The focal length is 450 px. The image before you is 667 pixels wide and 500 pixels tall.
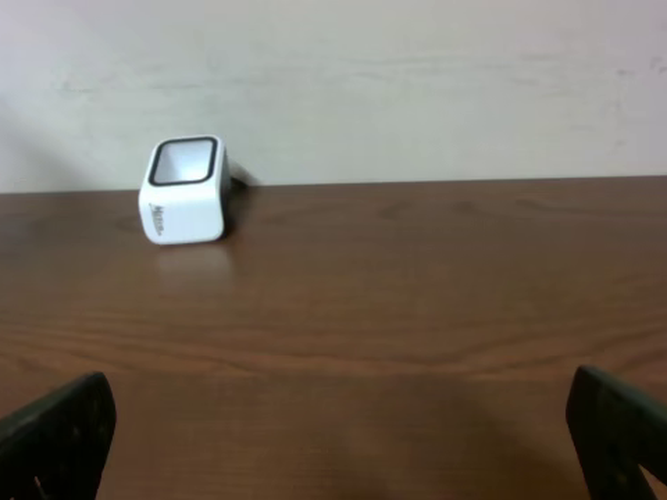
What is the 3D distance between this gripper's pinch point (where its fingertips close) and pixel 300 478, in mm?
191

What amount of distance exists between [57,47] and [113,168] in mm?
161

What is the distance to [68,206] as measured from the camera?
61.7 cm

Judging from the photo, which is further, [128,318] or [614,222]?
[614,222]

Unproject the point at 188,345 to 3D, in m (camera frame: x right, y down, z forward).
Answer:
(-0.116, 0.076, 0.360)

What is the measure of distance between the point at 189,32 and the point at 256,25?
0.08m

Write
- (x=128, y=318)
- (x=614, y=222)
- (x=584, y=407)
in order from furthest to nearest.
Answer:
(x=614, y=222), (x=128, y=318), (x=584, y=407)

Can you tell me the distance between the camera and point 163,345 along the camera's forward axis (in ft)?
1.19

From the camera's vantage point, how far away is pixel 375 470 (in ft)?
0.85

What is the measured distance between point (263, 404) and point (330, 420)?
47mm

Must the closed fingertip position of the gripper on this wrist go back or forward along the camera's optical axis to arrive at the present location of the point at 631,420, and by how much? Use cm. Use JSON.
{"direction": "back", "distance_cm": 1.9}

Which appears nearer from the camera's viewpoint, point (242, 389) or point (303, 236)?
point (242, 389)

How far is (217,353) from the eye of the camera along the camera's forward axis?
1.148ft

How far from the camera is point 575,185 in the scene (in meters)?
0.57

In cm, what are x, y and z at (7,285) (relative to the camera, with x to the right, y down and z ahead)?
(-33.0, 3.6, 45.2)

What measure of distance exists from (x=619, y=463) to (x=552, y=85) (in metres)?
0.54

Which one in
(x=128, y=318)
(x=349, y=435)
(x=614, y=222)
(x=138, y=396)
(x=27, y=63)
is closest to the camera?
(x=349, y=435)

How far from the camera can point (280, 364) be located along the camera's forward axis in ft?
1.10

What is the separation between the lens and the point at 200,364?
0.34 metres

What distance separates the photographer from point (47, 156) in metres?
0.63

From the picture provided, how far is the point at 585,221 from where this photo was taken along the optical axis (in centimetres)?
49.0

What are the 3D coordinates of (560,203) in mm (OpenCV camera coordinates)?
(267, -55, 528)

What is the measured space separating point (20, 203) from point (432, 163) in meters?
0.58

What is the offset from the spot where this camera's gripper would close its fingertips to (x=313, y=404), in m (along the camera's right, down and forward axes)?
(-0.013, 0.069, 0.207)

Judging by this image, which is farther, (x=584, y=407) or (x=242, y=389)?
(x=242, y=389)

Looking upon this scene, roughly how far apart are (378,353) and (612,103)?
434mm

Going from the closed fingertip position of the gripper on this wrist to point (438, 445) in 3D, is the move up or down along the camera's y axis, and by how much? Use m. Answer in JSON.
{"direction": "down", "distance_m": 0.083}
